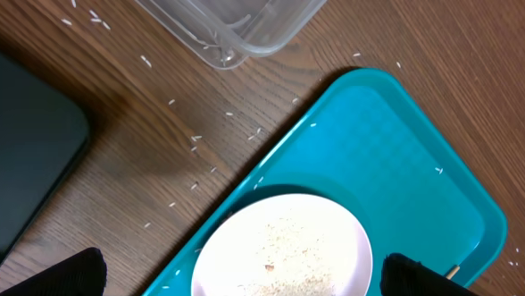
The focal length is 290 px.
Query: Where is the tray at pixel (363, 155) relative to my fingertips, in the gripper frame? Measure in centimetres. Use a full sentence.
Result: It's 12.1 cm to the right, 5.1 cm down and 19.6 cm forward in the gripper's frame.
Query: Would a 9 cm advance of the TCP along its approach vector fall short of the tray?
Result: Yes
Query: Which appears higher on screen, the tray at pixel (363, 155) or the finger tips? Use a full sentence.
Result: In the 2D image, the tray at pixel (363, 155) appears higher than the finger tips.
